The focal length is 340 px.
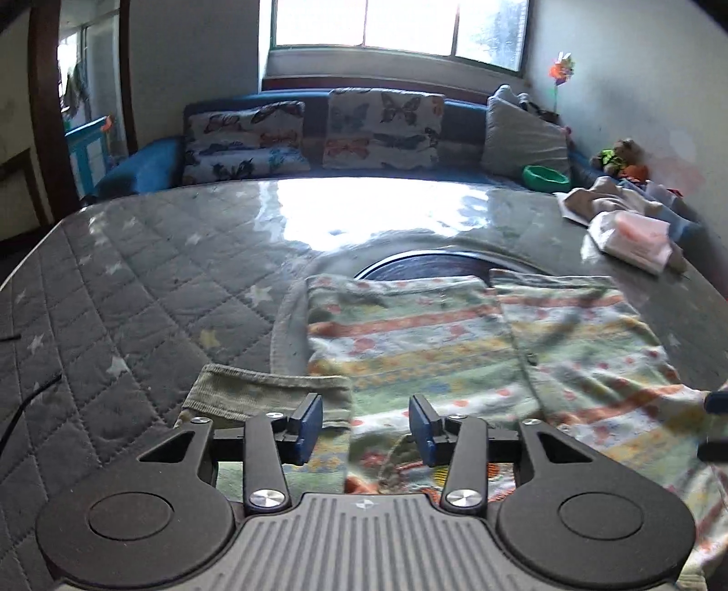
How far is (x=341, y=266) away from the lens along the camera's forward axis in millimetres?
320

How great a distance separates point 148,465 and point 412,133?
1869 millimetres

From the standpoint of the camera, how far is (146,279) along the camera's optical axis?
0.937 feet

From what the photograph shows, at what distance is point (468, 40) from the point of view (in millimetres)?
2022

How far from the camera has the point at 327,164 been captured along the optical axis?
5.213 ft

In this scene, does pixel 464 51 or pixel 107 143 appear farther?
pixel 107 143

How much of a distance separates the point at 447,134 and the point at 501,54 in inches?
58.77

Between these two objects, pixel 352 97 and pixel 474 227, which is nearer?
pixel 474 227

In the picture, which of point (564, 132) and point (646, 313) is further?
point (564, 132)

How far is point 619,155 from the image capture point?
145.6cm

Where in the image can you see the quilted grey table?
(136, 282)

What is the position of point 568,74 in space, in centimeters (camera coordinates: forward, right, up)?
(153.9, 137.6, 166.0)

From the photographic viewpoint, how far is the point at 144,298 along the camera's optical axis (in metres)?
0.265

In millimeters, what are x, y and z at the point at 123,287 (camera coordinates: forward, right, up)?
(274, -243, 30)

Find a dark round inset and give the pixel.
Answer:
(432, 266)

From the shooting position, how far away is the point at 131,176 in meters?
0.983

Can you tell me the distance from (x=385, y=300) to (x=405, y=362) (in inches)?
2.67

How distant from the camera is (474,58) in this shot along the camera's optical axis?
2122mm

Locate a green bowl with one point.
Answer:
(546,177)

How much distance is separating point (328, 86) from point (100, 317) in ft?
6.738
